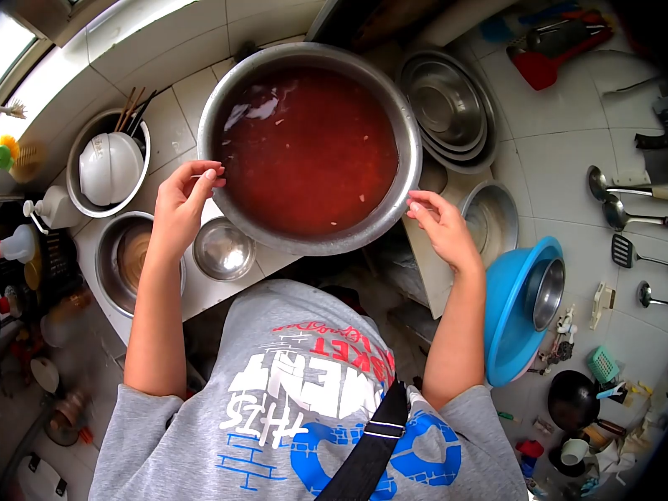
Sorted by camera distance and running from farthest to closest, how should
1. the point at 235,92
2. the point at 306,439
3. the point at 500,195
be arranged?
the point at 500,195 → the point at 235,92 → the point at 306,439

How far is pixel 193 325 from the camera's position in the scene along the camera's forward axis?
135.4 centimetres

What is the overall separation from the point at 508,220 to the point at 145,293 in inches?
34.35

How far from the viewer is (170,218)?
24.6cm

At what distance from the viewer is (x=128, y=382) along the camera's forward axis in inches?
9.14

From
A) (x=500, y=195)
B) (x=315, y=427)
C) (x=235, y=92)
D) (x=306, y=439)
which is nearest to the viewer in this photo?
(x=306, y=439)

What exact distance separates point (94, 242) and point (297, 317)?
50.9 centimetres

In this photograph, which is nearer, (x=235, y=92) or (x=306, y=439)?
(x=306, y=439)

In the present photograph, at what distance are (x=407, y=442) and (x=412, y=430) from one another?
20 millimetres

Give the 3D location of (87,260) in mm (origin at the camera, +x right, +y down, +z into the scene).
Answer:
(-585, 20, 401)

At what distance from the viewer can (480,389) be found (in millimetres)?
278

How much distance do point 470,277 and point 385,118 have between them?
1.235 feet

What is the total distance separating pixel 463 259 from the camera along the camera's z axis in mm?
325

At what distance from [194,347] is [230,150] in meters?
1.098

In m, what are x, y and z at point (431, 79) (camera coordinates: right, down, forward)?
(0.261, -0.438, 0.519)

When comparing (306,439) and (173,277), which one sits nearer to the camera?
(306,439)

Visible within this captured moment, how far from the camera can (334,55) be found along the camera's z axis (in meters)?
0.408

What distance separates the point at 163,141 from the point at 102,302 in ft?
1.368

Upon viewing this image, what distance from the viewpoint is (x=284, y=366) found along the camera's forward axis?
10.34 inches

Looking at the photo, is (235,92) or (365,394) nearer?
(365,394)

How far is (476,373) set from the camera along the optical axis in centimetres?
31.3

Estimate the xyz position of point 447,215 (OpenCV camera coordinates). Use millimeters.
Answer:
(163, -50, 343)

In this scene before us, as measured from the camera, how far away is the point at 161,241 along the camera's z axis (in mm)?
246
